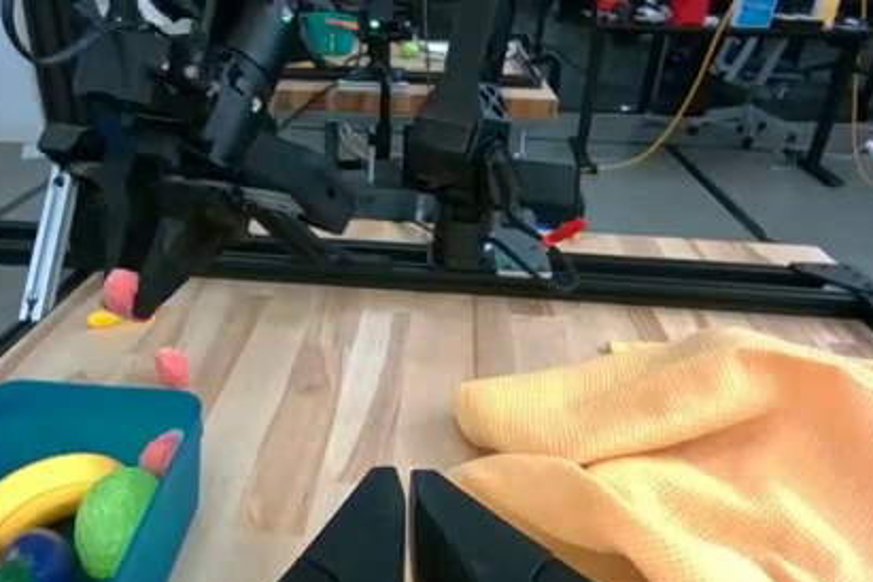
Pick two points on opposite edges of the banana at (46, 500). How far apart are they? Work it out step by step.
Actual size ≈ 3.3 cm
Edge pixels: (27, 466), (57, 520)
Size in pixels = √((57 − 27)² + (520 − 466)²) = 62 px
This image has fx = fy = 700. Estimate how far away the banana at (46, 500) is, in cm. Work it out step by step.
Distance from the camera = focal length × actual size / size in pixels = 700 × 3.3 / 62 = 37.3 cm
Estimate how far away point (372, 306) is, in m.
0.628
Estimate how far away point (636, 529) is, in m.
0.325
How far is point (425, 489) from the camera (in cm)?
9.7
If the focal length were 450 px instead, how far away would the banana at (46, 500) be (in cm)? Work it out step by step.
Distance from the camera = focal length × actual size / size in pixels = 450 × 3.3 / 62 = 24.0 cm
